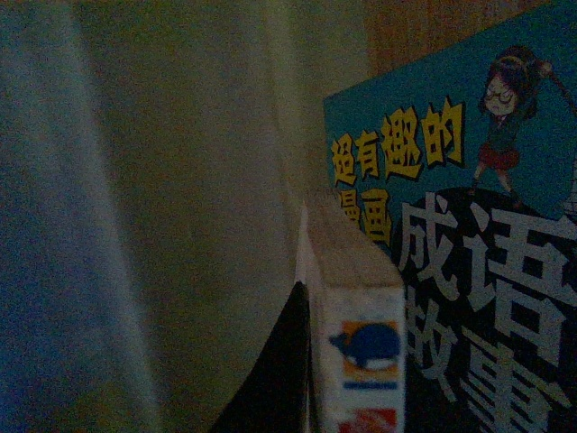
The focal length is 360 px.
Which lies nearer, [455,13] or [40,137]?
[455,13]

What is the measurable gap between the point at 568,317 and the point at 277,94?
35.7 cm

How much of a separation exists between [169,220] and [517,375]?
0.33m

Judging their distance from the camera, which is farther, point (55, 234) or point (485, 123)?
point (55, 234)

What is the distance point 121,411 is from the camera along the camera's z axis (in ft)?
1.25

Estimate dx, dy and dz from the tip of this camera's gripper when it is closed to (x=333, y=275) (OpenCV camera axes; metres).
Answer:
(-0.001, -0.012, -0.038)

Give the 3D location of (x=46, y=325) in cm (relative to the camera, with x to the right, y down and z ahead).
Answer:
(-23.7, 10.2, 34.9)

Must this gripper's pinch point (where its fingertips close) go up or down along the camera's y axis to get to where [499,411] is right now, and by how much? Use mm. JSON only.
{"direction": "down", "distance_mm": 42}

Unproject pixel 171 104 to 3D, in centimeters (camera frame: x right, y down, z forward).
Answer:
(-11.7, -11.8, 36.2)

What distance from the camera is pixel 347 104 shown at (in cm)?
19.1

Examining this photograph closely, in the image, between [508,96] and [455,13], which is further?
[455,13]

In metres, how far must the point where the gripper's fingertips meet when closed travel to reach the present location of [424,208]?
0.07

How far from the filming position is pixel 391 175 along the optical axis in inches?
6.33

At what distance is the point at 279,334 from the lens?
0.256 feet

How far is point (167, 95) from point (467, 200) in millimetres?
323

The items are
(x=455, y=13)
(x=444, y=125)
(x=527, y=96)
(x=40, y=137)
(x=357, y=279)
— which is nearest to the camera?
(x=357, y=279)

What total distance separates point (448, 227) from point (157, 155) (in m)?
0.31

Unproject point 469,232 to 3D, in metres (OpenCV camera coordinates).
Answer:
(0.061, 0.004, 0.120)

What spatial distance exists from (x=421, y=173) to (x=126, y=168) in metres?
0.30

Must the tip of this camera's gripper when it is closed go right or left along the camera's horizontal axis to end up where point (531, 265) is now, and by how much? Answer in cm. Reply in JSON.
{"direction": "right", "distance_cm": 5.9}

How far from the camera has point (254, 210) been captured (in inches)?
16.10

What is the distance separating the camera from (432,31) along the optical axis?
0.18m

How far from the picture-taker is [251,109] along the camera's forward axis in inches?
15.48

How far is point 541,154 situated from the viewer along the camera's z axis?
9.1 centimetres

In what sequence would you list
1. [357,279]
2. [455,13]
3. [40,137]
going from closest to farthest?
[357,279], [455,13], [40,137]

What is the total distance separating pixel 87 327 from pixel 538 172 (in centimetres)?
39.7

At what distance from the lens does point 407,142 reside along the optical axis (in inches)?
5.72
